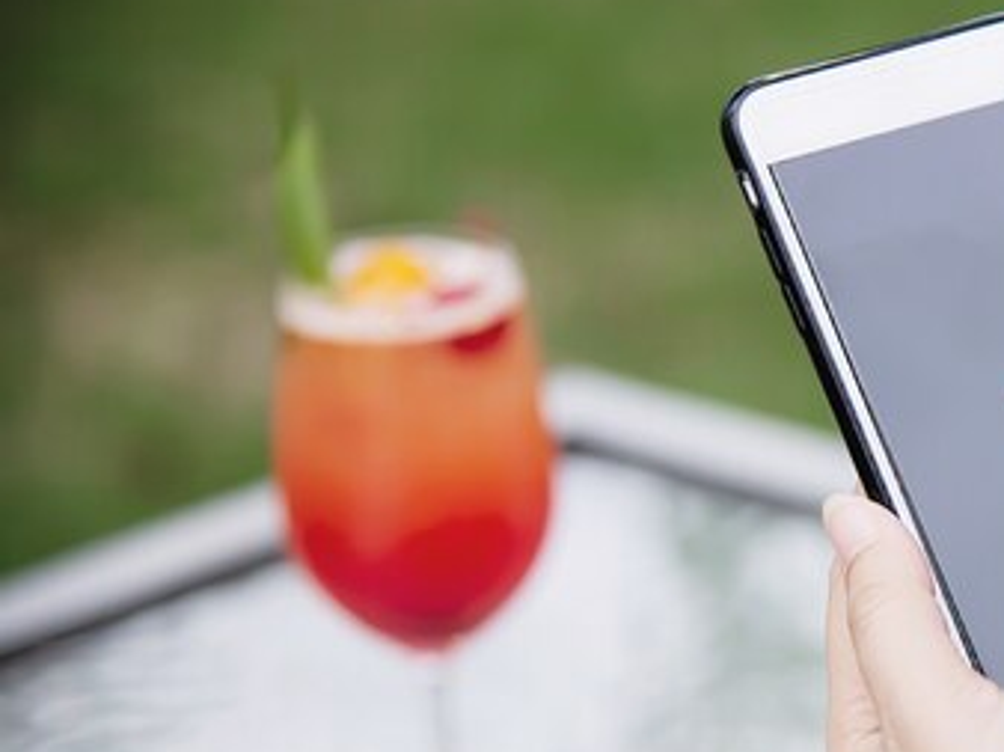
Where along the depth axis is the green leaf garnish at column 301, row 194, counting from the camera?
I'd estimate 87.5cm.
Tell me the distance from the viewpoint to the smartphone at column 954, row 340.
Roughly 80.5cm from the viewpoint.
does the camera sit more than 200cm from the stemmed glass
no
How far from the camera would you say pixel column 851, row 726 is?
Maybe 74.5cm.
Say the depth of pixel column 960, row 233.
That's 82.0cm.
Calculate the distance from pixel column 634, row 477 to the smartphone at column 954, row 340.
Straight line: 32.2cm.
does pixel column 634, row 477 sit closer to the lens than pixel column 987, row 554 does
no
